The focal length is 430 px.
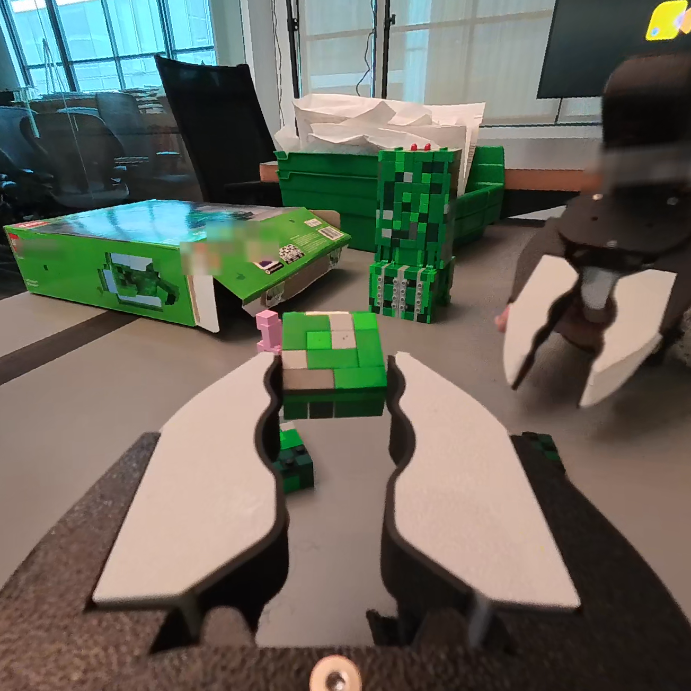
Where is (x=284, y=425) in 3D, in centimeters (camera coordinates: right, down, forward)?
(-3.7, 5.1, 24.7)

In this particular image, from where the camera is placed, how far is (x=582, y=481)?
0.229 metres

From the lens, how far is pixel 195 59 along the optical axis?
4.309m

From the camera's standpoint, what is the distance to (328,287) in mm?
520

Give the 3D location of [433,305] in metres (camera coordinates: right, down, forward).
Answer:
(0.082, -0.032, 0.416)

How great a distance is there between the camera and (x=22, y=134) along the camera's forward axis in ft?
9.987

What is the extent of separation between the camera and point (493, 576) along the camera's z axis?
63 millimetres

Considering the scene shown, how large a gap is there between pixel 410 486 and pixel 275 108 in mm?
4745

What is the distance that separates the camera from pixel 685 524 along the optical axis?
202 mm

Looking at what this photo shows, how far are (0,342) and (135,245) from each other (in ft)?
0.505

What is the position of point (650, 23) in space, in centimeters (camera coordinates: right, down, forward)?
(140.0, -145.4, 220.7)

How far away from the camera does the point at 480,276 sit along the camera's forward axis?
1.806ft

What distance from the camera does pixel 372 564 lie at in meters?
0.181

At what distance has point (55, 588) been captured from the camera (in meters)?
0.058
